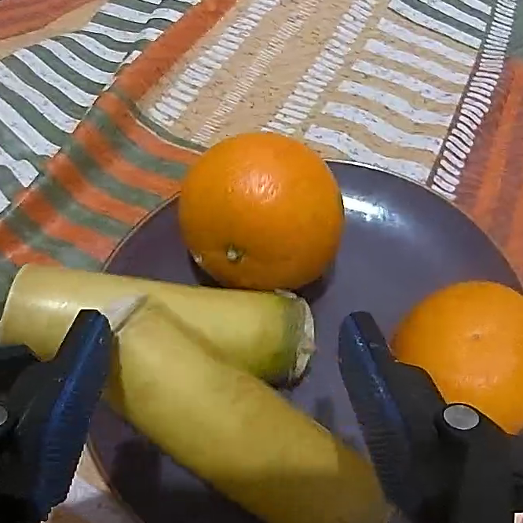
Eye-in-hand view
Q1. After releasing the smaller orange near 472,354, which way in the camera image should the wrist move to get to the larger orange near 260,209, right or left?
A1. Left

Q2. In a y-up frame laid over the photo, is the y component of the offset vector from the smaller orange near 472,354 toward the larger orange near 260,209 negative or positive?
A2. Positive

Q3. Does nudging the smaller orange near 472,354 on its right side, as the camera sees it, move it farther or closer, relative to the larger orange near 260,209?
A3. Closer

